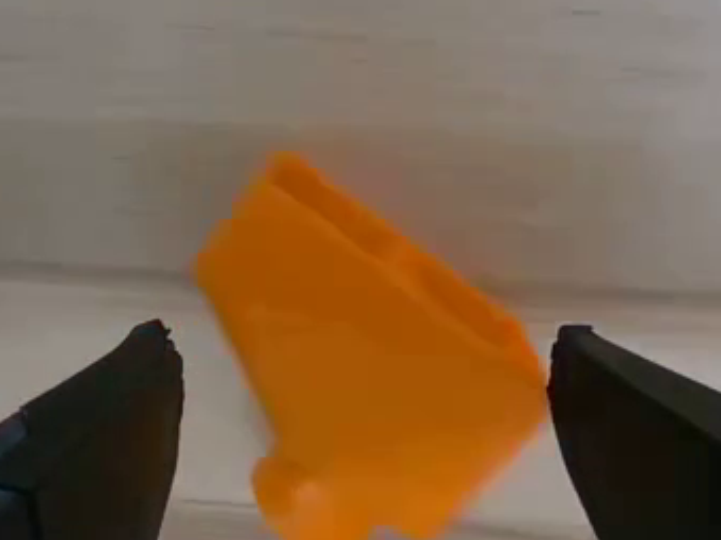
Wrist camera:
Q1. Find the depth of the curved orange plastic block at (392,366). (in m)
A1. Depth: 0.111 m.

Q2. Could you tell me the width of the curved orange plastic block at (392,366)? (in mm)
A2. Roughly 60 mm.

